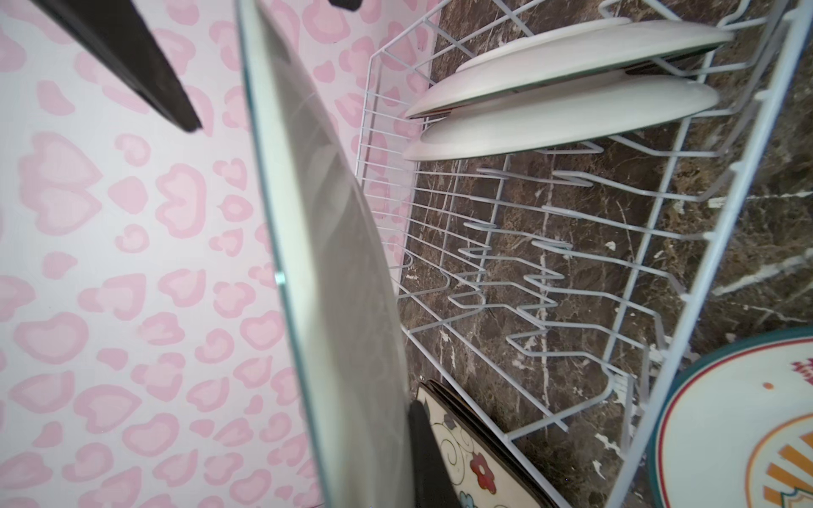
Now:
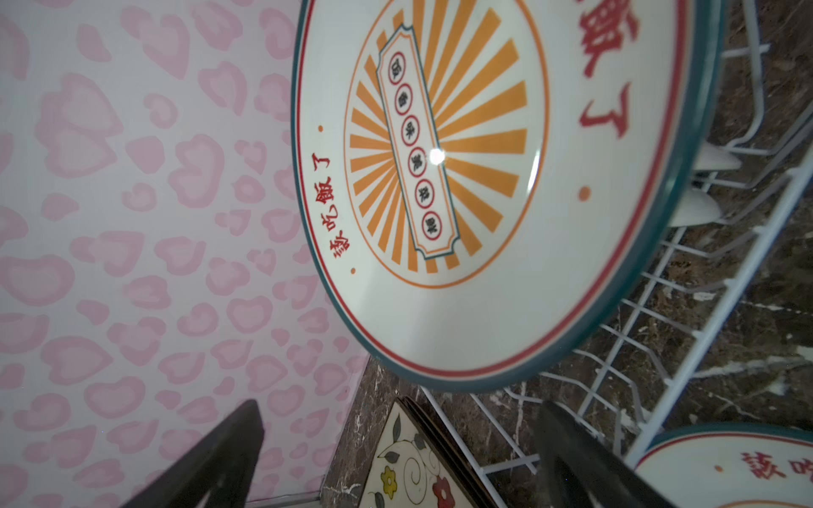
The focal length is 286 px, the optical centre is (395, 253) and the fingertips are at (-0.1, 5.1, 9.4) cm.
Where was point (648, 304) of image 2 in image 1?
[660, 226]
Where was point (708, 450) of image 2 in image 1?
[753, 367]
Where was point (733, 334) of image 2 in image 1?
[760, 235]
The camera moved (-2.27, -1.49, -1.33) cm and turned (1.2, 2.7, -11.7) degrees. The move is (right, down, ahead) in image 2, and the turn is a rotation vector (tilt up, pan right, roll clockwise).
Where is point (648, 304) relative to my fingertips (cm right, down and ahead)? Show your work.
In image 1: (660, 226)
Lens distortion: small, but non-square pixels can throw off triangulation
Depth ≈ 24.1 cm
Right of the camera ≈ 21.5 cm
Down from the camera ≈ 4.1 cm
Offset = (right, down, depth) - fingertips = (21.5, 4.1, 24.1) - (-0.1, 5.1, 9.4) = (21.6, -1.0, 14.7) cm
Between the fingers? no
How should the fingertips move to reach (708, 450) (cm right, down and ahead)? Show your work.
In image 1: (753, 367)
Lens distortion: small, but non-square pixels can throw off triangulation
Depth ≈ 18.5 cm
Right of the camera ≈ 20.4 cm
Down from the camera ≈ 11.9 cm
Offset = (right, down, depth) - fingertips = (20.4, 11.9, 18.5) - (-0.1, 5.1, 9.4) = (20.5, 6.8, 9.1) cm
Between the fingers? no
